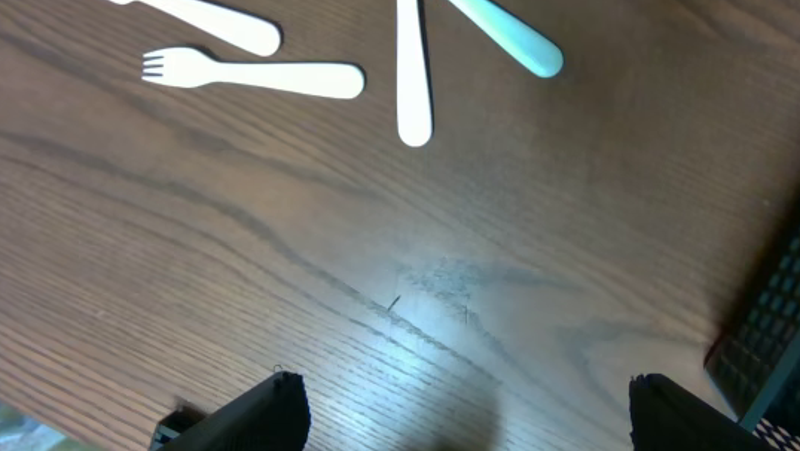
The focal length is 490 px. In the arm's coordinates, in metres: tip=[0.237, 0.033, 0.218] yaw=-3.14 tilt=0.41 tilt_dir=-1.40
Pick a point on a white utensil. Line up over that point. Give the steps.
White utensil: at (177, 66)
Going straight down, the gripper lands at: (486, 260)
Error right in the image ≈ -0.217 m
Error up in the image ≈ 0.130 m
Image right, in the arm's axes = (cos(yaw), sin(yaw)) = (cos(-3.14), sin(-3.14)) = (-1.000, -0.002)
Image up, in the arm's axes = (-sin(yaw), cos(yaw)) = (0.002, -1.000)
Move = error right · image right + error up · image up = -0.217 · (-1.000, -0.002) + 0.130 · (0.002, -1.000) = (0.217, -0.130) m
Target = tip + move = (0.237, 0.033) + (0.217, -0.130) = (0.454, -0.097) m
Length of the move = √(0.217² + (-0.130)²) = 0.253 m
Lined up before the move (within 0.02 m)? 0.253 ≥ 0.02, so no
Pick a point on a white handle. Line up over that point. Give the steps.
White handle: at (243, 29)
Going straight down, the gripper lands at: (486, 260)
Error right in the image ≈ -0.169 m
Error up in the image ≈ 0.154 m
Image right, in the arm's axes = (cos(yaw), sin(yaw)) = (cos(-3.14), sin(-3.14)) = (-1.000, -0.002)
Image up, in the arm's axes = (-sin(yaw), cos(yaw)) = (0.002, -1.000)
Move = error right · image right + error up · image up = -0.169 · (-1.000, -0.002) + 0.154 · (0.002, -1.000) = (0.169, -0.154) m
Target = tip + move = (0.237, 0.033) + (0.169, -0.154) = (0.406, -0.121) m
Length of the move = √(0.169² + (-0.154)²) = 0.229 m
Lined up before the move (within 0.02 m)? 0.229 ≥ 0.02, so no
